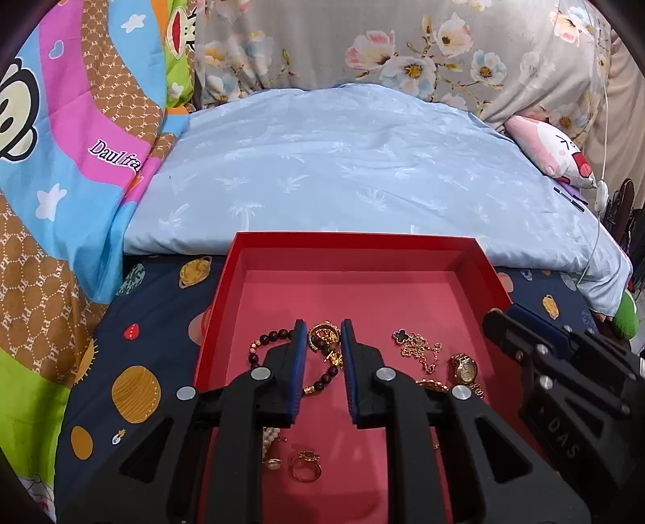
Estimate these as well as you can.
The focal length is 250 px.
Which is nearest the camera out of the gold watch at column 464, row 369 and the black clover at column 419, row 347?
Measured from the camera, the closer of the gold watch at column 464, row 369 and the black clover at column 419, row 347 is the gold watch.
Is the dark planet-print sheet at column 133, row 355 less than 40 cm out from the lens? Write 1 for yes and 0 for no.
1
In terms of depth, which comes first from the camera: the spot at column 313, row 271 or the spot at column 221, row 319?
Measured from the camera, the closer of the spot at column 313, row 271 and the spot at column 221, row 319 is the spot at column 221, row 319.
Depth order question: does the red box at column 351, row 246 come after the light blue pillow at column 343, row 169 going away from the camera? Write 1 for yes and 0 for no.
0
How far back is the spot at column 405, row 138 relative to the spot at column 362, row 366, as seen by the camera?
Taking the spot at column 362, row 366 as the reference, the spot at column 405, row 138 is farther away by 39.9 cm.
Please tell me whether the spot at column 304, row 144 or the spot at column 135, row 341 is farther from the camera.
Of the spot at column 304, row 144 and the spot at column 135, row 341, the one with the larger depth is the spot at column 304, row 144.
